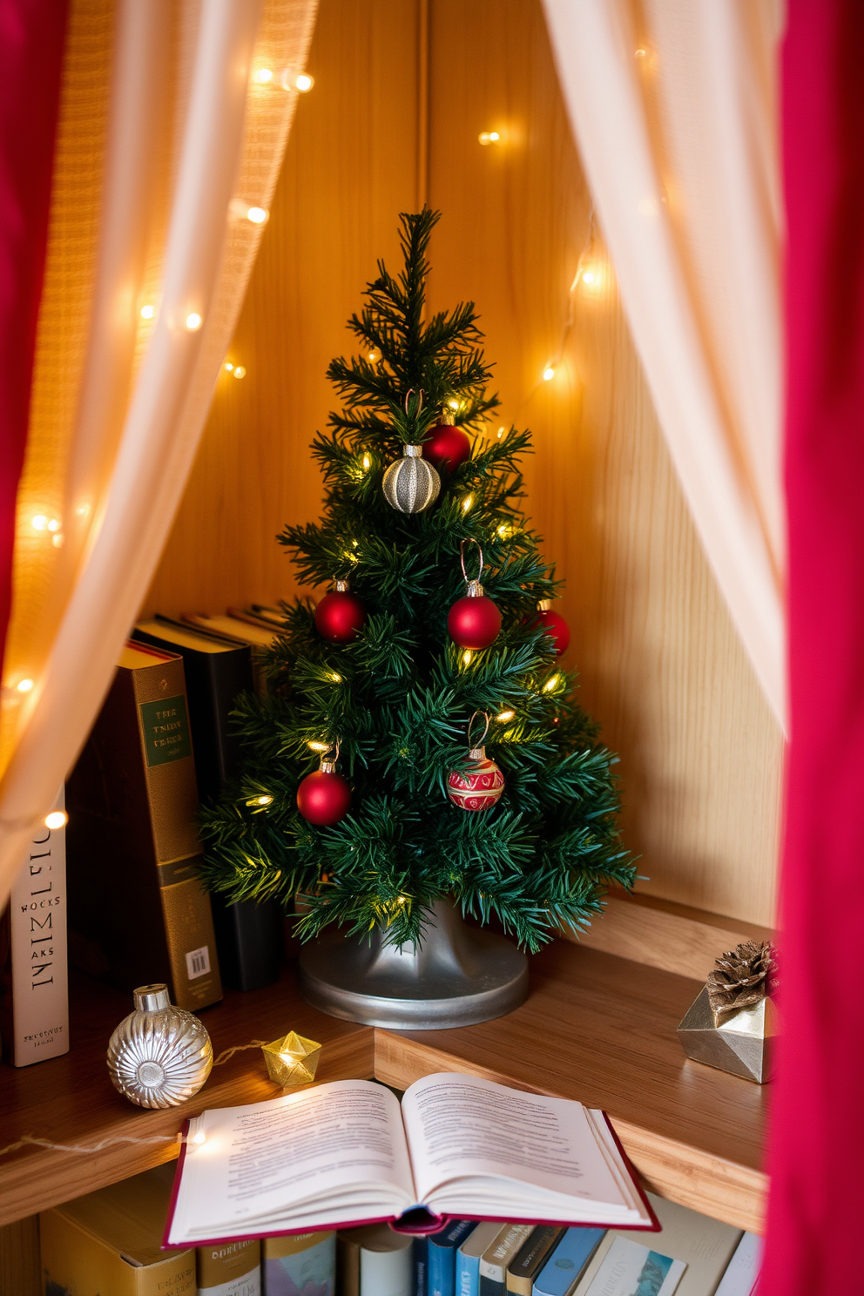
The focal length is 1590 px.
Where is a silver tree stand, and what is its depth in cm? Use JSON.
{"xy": [416, 977], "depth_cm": 110.4}
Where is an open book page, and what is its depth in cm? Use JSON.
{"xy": [293, 1163], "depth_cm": 93.8}
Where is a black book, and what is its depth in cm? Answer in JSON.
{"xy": [212, 769], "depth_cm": 112.5}
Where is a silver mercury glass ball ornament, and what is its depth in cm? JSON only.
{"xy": [158, 1051], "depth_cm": 97.4}
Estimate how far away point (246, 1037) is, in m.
1.071
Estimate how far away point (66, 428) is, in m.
0.835
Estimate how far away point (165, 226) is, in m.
0.833
